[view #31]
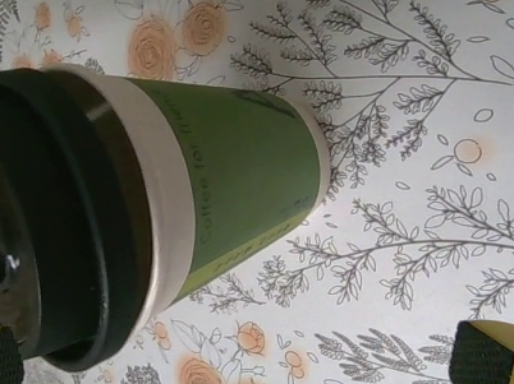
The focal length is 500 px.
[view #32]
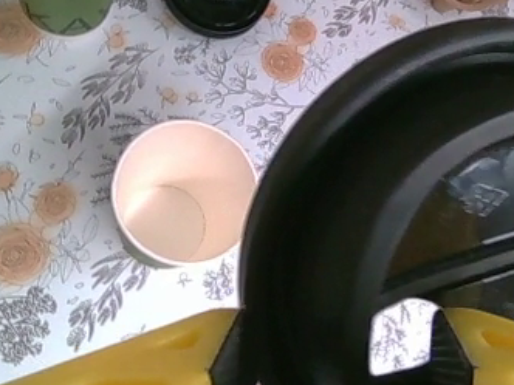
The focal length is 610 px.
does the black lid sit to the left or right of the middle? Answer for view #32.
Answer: Right
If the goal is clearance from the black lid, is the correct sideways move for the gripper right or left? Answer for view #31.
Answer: Right
